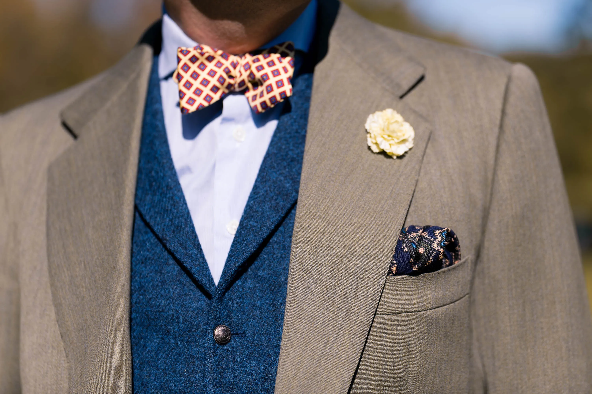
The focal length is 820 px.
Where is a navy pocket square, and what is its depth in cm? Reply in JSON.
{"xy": [424, 250], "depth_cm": 71.7}
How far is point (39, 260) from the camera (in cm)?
80.7
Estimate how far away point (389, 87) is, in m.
0.79
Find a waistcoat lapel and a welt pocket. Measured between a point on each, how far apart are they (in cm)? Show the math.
Waistcoat lapel: pixel (167, 194), depth ≈ 77.6 cm
Welt pocket: pixel (426, 289), depth ≈ 71.9 cm
Offset across the image ≈ 25.0 cm
Depth offset = 77.6 - 71.9 = 5.7 cm
Straight-line distance = √(offset across the image² + depth offset²) = √(25.0² + 5.7²) = 25.6 cm
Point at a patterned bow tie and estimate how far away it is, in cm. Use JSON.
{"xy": [233, 76], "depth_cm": 81.0}
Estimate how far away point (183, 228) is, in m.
0.76
